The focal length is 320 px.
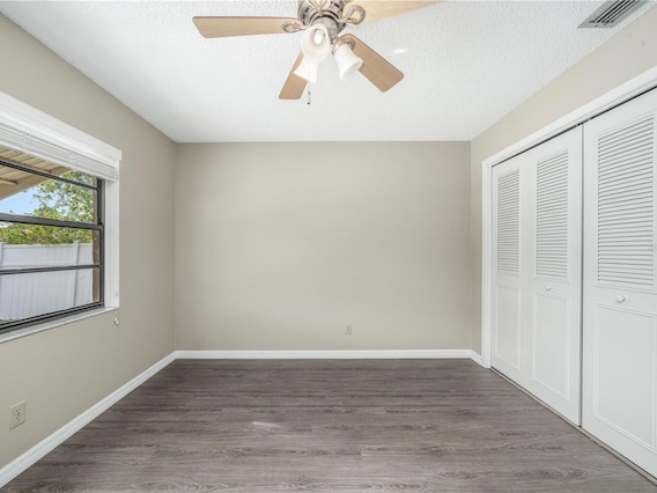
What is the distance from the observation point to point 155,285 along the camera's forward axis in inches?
129

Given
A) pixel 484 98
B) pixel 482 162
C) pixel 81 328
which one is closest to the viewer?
pixel 81 328

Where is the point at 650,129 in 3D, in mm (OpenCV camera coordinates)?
(1766, -645, 1829)

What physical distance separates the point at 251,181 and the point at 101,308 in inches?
77.4

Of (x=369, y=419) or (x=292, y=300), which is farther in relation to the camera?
(x=292, y=300)

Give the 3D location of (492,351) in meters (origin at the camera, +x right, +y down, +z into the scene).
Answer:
(1.70, 1.09, 3.42)

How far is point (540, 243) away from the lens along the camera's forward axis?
270cm

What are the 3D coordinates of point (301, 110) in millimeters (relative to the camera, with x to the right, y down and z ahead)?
(-248, -1218, 2888)

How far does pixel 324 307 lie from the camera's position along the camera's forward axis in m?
3.75

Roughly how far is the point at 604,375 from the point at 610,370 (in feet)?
0.21

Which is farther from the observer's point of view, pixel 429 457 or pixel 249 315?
pixel 249 315

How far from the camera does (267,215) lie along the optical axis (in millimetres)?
3740

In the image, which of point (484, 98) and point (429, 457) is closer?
point (429, 457)

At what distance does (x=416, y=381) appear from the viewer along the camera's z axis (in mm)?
3115

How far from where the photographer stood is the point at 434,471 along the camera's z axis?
187cm

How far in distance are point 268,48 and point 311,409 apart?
2.58 meters

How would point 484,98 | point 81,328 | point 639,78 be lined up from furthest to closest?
point 484,98
point 81,328
point 639,78

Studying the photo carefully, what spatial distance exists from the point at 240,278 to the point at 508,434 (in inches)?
112

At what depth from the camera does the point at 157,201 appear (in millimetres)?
3303

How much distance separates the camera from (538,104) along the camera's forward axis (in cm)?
263

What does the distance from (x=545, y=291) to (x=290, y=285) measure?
96.1 inches

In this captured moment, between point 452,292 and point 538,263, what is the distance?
1.16 metres

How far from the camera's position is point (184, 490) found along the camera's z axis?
1695 mm
